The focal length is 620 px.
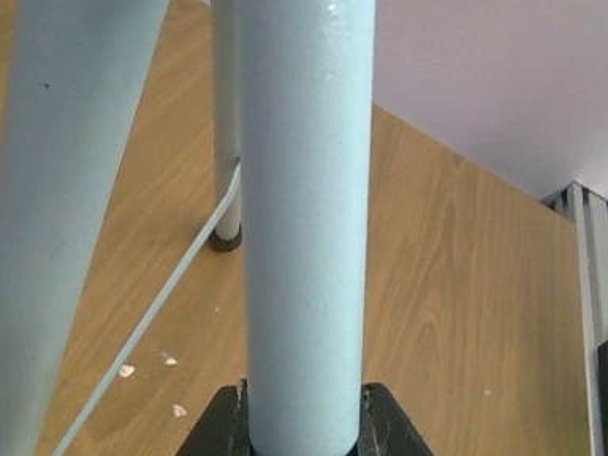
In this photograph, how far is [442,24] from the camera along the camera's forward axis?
1.827ft

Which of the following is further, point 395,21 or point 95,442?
point 395,21

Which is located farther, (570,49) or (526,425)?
(570,49)

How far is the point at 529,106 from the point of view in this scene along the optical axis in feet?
1.916

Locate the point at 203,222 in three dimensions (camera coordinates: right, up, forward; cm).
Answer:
(-6.1, 0.4, 37.7)

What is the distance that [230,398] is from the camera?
82mm

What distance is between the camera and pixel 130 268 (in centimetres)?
33.4

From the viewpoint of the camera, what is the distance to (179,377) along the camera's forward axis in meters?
0.305

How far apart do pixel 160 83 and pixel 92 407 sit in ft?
0.840

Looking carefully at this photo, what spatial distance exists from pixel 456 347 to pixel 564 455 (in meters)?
0.088

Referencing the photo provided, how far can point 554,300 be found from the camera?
1.582 feet

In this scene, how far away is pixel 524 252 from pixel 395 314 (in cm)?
16.8

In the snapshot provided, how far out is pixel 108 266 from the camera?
32.8 cm

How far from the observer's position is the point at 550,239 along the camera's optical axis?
1.756 feet

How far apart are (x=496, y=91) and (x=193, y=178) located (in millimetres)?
327

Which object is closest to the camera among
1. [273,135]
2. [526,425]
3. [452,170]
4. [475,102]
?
[273,135]

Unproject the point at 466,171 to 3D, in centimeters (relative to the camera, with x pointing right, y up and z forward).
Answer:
(14.4, 5.0, 55.1)

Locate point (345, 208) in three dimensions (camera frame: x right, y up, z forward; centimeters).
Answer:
(0.4, 0.2, 5.9)

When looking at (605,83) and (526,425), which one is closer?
(526,425)

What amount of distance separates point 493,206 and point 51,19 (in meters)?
0.494

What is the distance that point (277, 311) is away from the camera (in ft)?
0.206

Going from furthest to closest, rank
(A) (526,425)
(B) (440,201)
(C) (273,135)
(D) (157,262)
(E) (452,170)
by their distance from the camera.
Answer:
1. (E) (452,170)
2. (B) (440,201)
3. (A) (526,425)
4. (D) (157,262)
5. (C) (273,135)
